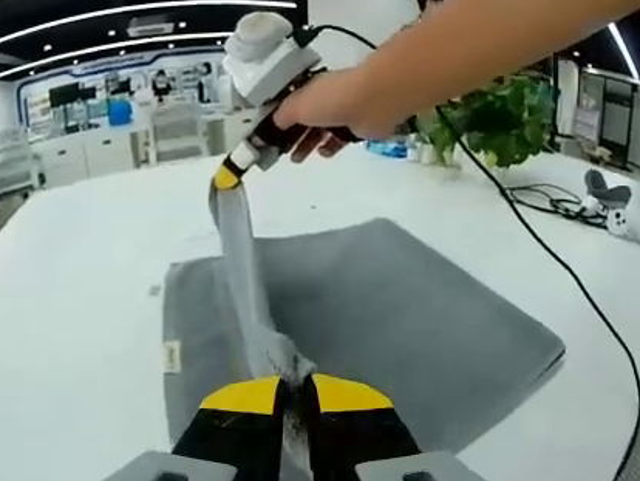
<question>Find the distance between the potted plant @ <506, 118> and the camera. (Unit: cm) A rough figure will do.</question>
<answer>69 cm.</answer>
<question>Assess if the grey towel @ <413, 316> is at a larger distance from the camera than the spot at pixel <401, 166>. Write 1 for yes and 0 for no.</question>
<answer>0</answer>
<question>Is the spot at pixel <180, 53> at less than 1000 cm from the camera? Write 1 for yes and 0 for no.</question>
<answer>1</answer>
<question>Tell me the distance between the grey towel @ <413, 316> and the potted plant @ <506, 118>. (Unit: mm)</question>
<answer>638 mm.</answer>
